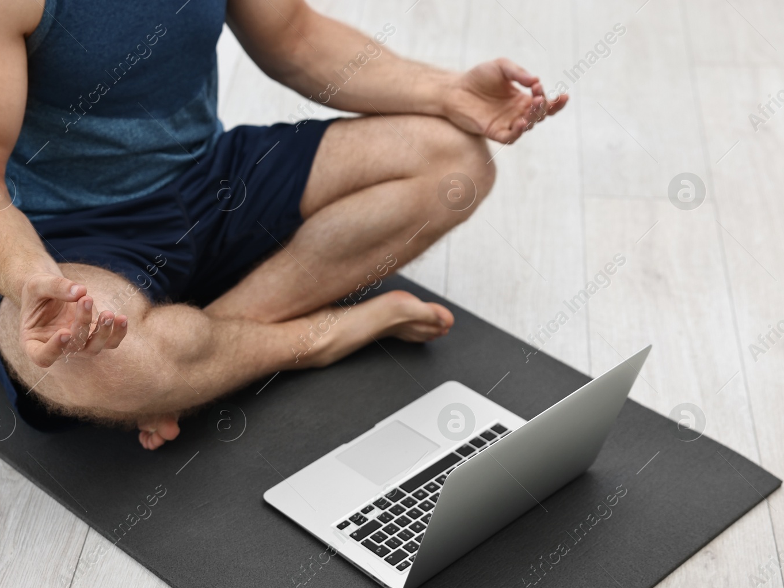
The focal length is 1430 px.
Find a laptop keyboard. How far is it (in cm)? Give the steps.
Location: (409, 506)
Edge pixels: (365, 546), (498, 423)
Apparent size = sqrt((498 - 365)^2 + (546 - 423)^2) = 181 px
True size: about 20.4 cm
Distance = focal length * true size / apparent size = 1430 * 20.4 / 181 = 161.2 cm
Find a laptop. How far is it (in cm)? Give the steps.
Location: (447, 475)
Edge pixels: (303, 528), (649, 351)
Apparent size = sqrt((649 - 303)^2 + (528 - 351)^2) = 389 px
True size: about 43.8 cm
Distance = focal length * true size / apparent size = 1430 * 43.8 / 389 = 161.0 cm
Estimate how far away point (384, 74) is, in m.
1.89
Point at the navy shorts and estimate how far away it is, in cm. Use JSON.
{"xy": [174, 236], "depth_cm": 177.3}
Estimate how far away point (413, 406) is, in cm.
178.3
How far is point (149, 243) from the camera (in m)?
1.75
